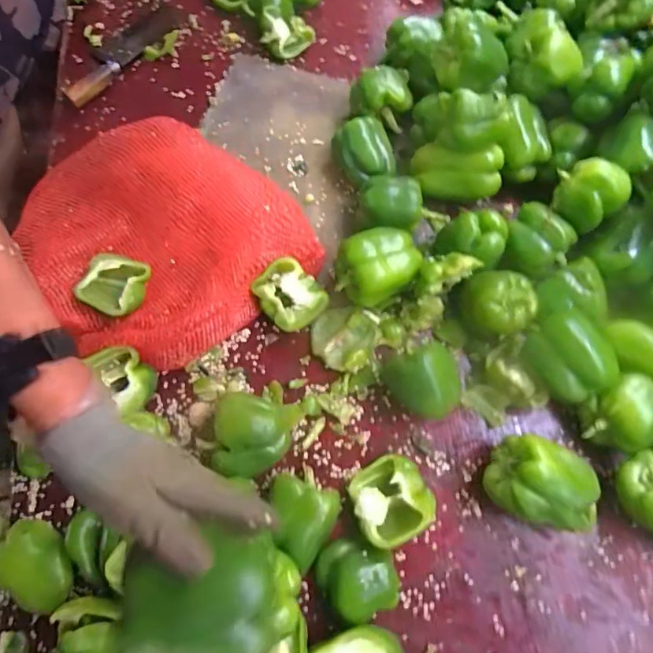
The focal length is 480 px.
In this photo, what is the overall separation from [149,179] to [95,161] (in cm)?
9.4

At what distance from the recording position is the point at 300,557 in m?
0.545

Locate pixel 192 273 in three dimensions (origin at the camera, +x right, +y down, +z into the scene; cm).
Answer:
(-18.2, -7.2, 63.9)

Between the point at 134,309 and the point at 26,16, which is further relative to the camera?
the point at 26,16

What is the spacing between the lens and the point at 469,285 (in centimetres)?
63.9

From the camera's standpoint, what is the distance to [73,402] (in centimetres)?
29.5

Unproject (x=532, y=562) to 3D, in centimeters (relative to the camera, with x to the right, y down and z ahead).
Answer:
(23.6, 27.0, 59.9)

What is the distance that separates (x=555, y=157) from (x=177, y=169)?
0.521 meters

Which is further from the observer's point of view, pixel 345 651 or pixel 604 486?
pixel 604 486

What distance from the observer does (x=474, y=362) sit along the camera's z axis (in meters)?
0.662

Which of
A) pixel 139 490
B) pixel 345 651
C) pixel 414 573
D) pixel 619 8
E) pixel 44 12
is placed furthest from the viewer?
pixel 44 12

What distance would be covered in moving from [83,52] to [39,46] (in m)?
0.079

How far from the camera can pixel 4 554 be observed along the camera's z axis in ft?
1.752

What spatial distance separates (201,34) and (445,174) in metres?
0.509

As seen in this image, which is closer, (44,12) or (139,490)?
(139,490)

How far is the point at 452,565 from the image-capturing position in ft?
1.929

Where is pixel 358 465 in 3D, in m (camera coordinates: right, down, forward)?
(0.037, 0.169, 0.609)

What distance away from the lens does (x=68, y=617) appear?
19.88 inches

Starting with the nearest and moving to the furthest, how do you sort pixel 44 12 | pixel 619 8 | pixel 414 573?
pixel 414 573 → pixel 619 8 → pixel 44 12

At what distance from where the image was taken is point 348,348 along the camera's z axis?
24.84 inches

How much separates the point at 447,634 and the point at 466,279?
412mm

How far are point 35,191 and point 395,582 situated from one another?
2.285ft

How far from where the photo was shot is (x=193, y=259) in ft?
2.096
